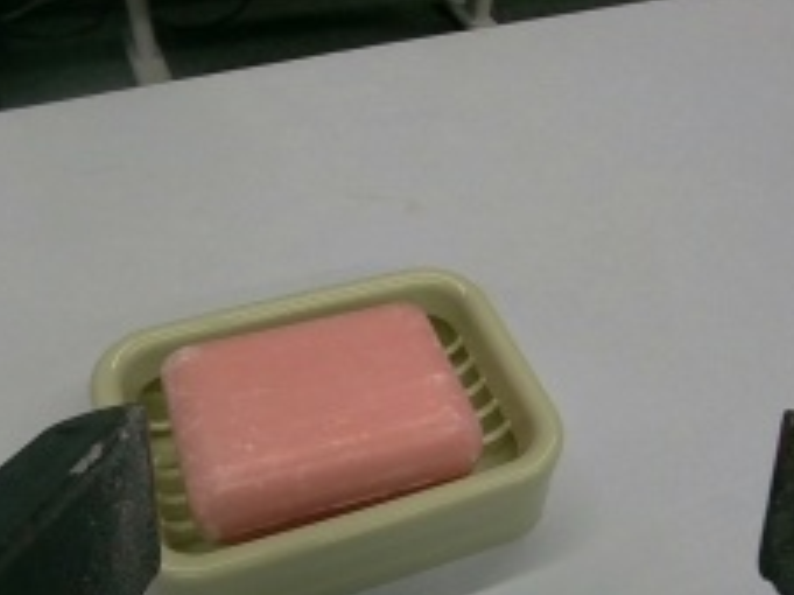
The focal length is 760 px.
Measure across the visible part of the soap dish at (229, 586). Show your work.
Physical size: about 9.1 cm
Opposite edges: (297, 295), (370, 587)
Size in the image = sqrt((370 - 297)^2 + (587 - 295)^2) = 301 px
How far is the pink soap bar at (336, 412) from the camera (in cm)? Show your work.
Physical size: about 7.4 cm
Opposite edges: (180, 452), (459, 382)
Size in the image = sqrt((459 - 180)^2 + (452 - 382)^2) = 288 px
Distance from the camera = focal length * physical size / size in the image = 760 * 7.4 / 288 = 19.5 cm
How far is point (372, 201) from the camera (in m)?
0.315
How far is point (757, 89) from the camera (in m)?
0.387
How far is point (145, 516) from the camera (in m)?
0.092
